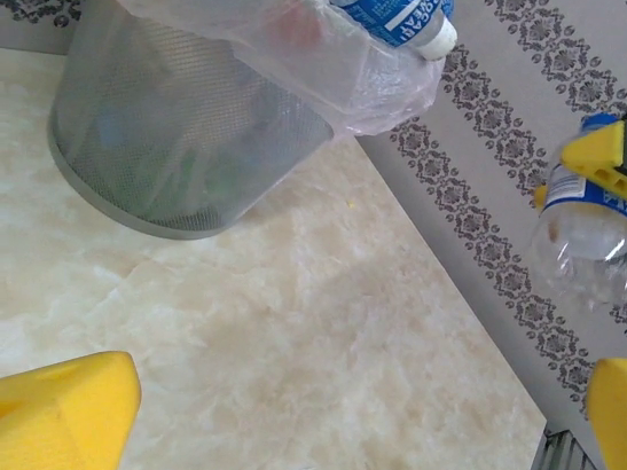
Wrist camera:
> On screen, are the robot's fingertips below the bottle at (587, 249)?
yes
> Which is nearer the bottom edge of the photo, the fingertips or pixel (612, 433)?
pixel (612, 433)
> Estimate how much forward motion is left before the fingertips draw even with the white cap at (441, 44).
25.9 cm
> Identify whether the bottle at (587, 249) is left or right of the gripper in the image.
right
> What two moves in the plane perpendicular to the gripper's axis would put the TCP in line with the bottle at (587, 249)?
right by 13.1 cm and down by 6.2 cm
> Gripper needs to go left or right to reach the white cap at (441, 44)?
right
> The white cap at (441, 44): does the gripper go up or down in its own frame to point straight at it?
up
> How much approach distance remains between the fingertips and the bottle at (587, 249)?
15.8 cm
